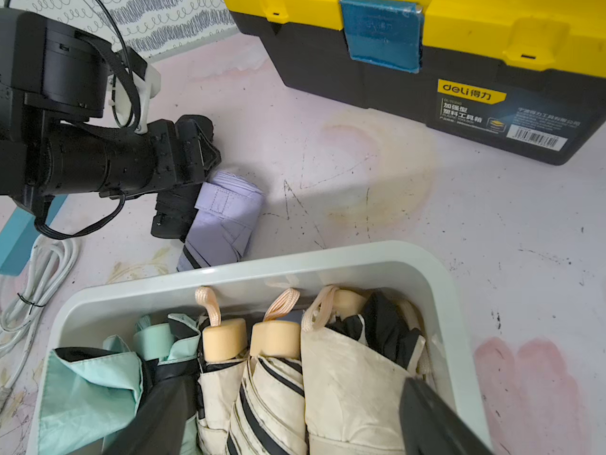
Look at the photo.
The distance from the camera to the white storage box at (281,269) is 204 mm.
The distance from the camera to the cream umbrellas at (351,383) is 191 mm.
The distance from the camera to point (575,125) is 253 mm.
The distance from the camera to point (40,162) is 227 mm.
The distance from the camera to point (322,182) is 380 mm.
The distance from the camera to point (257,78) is 464 mm.
